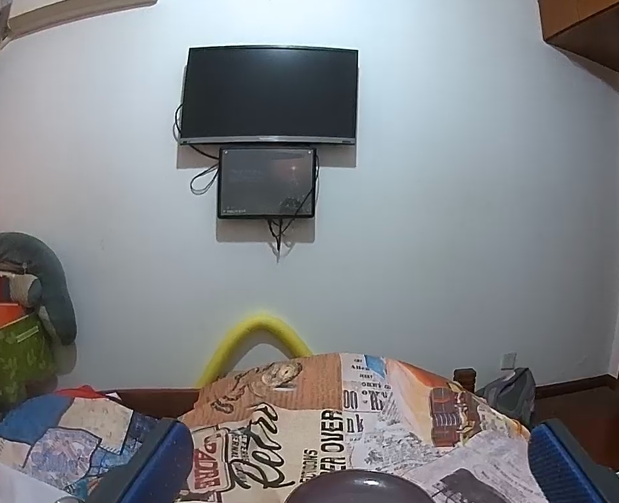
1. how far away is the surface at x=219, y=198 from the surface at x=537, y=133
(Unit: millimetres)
1581 millimetres
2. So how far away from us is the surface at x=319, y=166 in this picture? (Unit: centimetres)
169.7 centimetres
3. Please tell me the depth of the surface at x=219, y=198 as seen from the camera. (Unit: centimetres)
158.7 centimetres
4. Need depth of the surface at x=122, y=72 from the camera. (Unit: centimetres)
157.9 centimetres
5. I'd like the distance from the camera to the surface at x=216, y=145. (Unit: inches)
64.6 inches
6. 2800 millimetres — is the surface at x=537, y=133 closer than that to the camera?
yes
